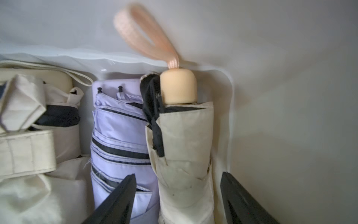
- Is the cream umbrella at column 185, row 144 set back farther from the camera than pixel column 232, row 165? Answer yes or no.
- No
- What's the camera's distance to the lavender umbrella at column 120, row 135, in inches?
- 4.3 in
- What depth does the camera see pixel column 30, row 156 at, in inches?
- 3.7 in
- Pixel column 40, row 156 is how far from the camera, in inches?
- 3.7 in
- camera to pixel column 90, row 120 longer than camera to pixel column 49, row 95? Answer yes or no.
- Yes
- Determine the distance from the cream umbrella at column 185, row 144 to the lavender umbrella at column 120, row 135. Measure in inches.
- 2.3 in
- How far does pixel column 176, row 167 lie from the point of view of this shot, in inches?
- 3.7 in
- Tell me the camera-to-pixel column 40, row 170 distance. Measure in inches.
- 3.8 in
